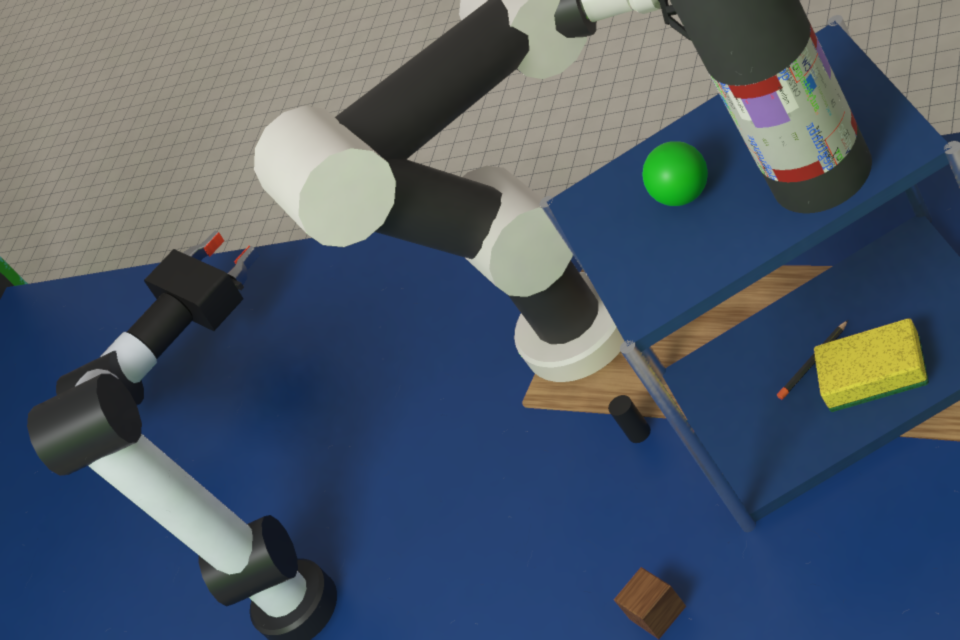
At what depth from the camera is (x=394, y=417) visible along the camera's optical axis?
6.443 feet

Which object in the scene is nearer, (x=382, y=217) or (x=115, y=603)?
(x=382, y=217)

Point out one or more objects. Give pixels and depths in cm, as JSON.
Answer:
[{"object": "ball", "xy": [675, 173], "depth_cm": 148.3}, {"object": "block", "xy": [650, 602], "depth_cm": 158.5}]

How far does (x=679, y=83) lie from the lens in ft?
10.520

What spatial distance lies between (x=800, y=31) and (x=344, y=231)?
0.494 meters

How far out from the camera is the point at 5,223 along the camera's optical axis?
4053 mm

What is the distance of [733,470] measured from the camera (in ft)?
5.472

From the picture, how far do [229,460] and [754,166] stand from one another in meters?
0.822

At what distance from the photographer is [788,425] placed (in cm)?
167.0

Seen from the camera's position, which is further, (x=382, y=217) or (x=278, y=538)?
(x=278, y=538)

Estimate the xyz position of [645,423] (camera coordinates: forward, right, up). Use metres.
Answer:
(1.761, 0.169, -0.106)

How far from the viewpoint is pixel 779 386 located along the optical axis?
1706 millimetres

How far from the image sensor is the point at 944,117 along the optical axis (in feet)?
9.291

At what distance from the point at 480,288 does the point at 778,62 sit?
759mm

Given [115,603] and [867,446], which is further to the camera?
[115,603]

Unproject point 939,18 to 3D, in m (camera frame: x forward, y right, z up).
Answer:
(2.984, 0.796, 0.522)

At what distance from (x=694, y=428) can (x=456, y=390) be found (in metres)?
0.327

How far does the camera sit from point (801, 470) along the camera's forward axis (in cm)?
163.0
